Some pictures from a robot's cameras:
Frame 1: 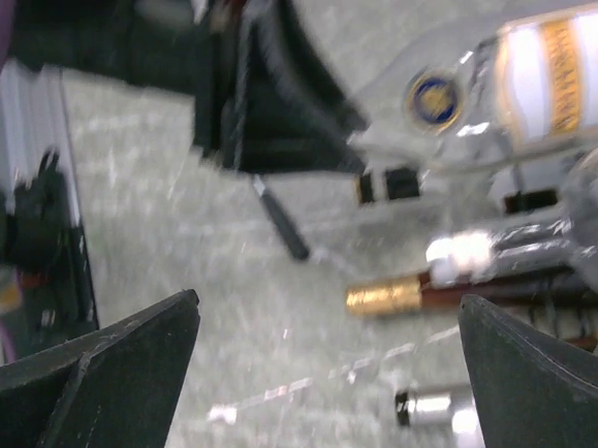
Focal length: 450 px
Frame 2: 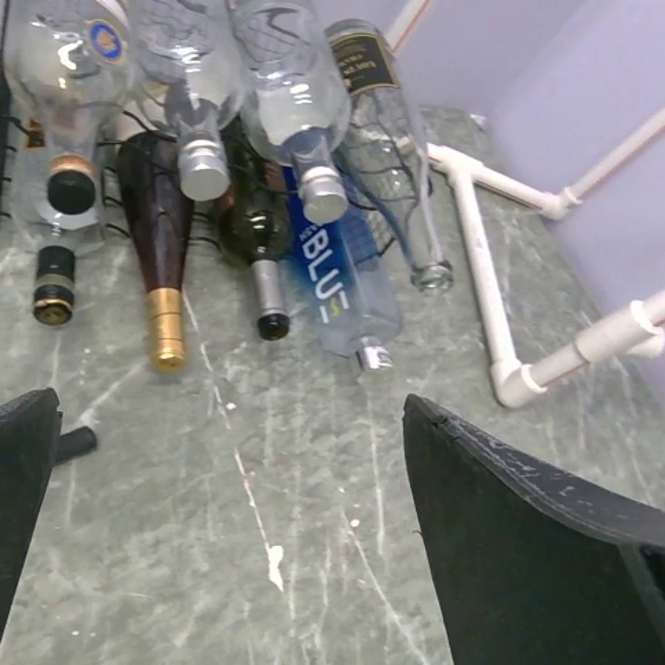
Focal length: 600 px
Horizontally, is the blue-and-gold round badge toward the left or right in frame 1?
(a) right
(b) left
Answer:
a
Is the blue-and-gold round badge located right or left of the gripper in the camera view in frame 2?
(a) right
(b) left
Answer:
b
